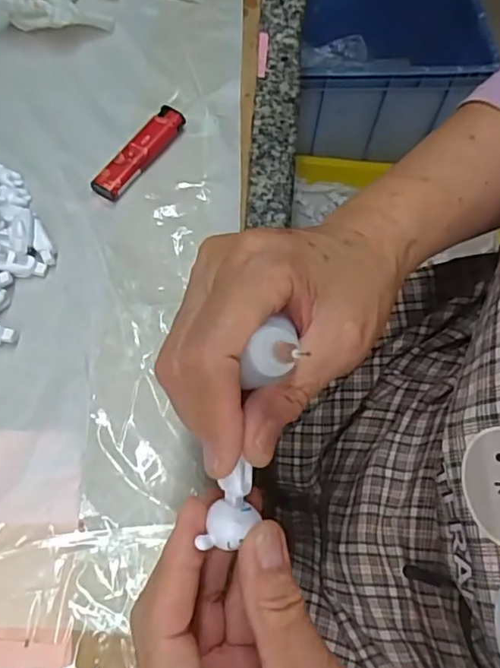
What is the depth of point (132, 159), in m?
0.348
